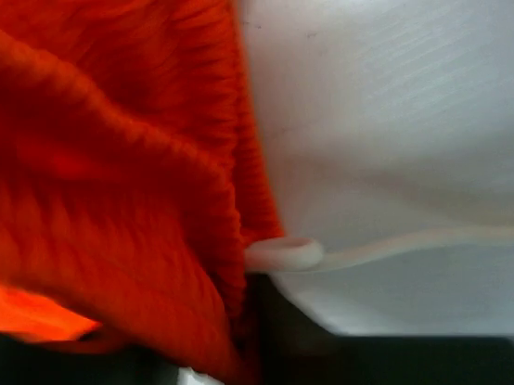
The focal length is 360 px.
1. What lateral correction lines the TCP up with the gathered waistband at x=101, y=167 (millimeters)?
left 30mm
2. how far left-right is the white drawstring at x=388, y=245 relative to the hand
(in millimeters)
right 53mm
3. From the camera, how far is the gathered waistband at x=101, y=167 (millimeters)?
90mm
